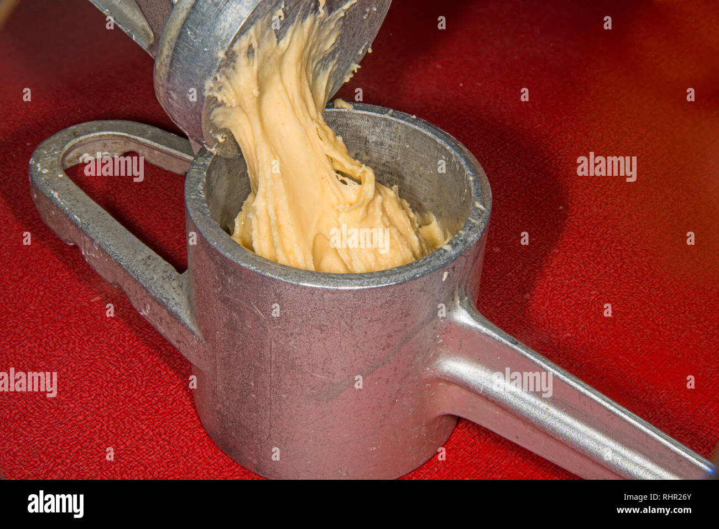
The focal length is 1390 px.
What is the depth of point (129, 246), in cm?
43.0
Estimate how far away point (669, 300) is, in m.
0.47
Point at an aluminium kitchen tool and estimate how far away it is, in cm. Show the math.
Pixel: (342, 321)
Endpoints: (30, 175), (714, 472)
Size in the image = sqrt((714 - 30)^2 + (472 - 175)^2) = 746 px
Actual size ≈ 21.0 cm
Depth = focal length * actual size / size in the image = 1390 * 21.0 / 746 = 39.1 cm
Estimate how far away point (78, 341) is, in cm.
45.0
